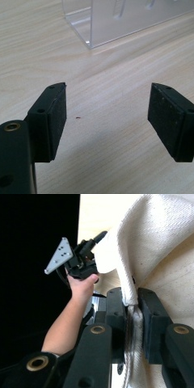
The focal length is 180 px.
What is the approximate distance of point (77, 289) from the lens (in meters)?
0.498

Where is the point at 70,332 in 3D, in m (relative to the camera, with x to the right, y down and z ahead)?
(-0.076, 0.123, 0.531)

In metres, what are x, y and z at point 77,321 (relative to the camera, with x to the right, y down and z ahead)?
(-0.058, 0.091, 0.539)

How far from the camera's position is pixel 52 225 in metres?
1.154

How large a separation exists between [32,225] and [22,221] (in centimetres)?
5.9

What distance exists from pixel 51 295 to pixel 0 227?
20.88 inches

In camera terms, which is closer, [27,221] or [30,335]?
[27,221]

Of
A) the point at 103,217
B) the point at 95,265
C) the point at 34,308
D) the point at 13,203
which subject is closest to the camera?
the point at 95,265

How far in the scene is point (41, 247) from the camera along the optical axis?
1.179 m

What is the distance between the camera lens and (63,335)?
0.525 meters

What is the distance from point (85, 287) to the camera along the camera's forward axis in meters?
0.490

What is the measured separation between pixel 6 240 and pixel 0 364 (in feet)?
2.976

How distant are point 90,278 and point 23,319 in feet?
3.330

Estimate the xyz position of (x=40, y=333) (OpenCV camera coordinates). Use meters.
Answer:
(-0.433, 0.331, 1.418)

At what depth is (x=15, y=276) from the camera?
1179mm

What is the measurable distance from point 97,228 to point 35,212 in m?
0.699

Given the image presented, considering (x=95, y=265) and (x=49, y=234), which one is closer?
(x=95, y=265)

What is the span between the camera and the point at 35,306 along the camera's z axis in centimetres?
131.9

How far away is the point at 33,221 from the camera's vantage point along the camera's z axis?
1100mm

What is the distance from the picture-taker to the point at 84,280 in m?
0.477

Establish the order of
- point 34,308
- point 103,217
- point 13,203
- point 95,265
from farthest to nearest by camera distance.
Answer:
point 34,308 > point 13,203 > point 103,217 > point 95,265

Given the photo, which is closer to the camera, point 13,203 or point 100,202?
point 100,202

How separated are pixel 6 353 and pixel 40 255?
77.5cm
